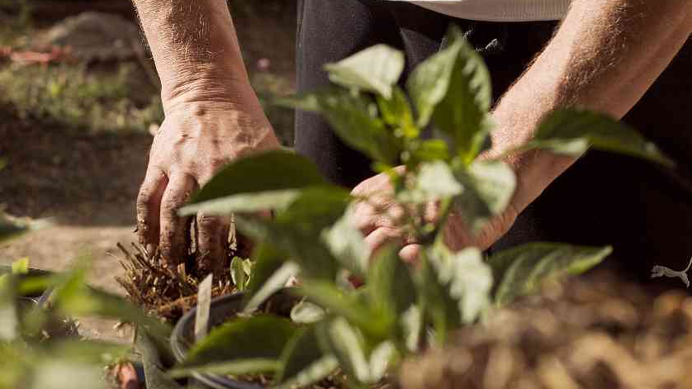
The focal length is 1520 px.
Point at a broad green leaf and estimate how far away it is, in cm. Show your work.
Pixel: (593, 135)
Edges: (538, 127), (672, 162)
Size in pixels = sqrt((672 - 538)^2 + (162 - 127)^2) = 138 px
Actual size: about 8.8 cm
Depth = focal length * actual size / size in pixels = 1520 * 8.8 / 138 = 96.9 cm
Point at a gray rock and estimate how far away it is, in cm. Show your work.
Pixel: (94, 36)
Edges: (39, 34), (139, 39)
Size in pixels = sqrt((139 - 39)^2 + (39 - 34)^2) = 100 px
Actual size: about 19.4 cm
Depth = focal length * actual size / size in pixels = 1520 * 19.4 / 100 = 294.9 cm
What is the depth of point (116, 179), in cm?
250.6
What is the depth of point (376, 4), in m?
1.49
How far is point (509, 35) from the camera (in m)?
1.40
